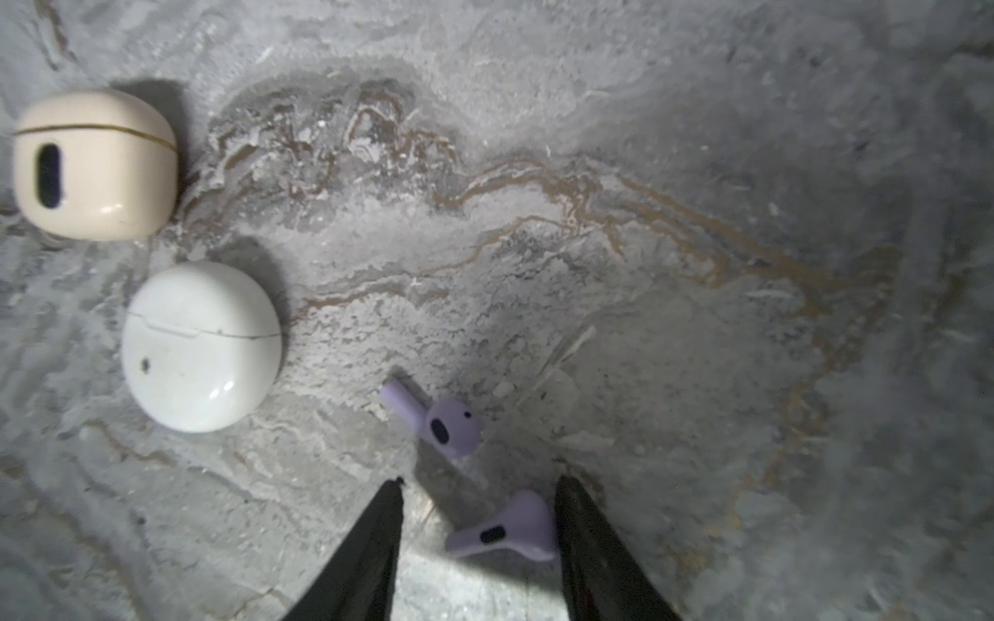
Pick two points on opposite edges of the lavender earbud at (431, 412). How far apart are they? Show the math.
True size ≈ 3.1 cm
Edges: (389, 381), (476, 445)
Apparent size = sqrt((476 - 389)^2 + (445 - 381)^2) = 108 px
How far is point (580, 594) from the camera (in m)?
0.082
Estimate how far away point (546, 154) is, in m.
0.099
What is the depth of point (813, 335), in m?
0.085
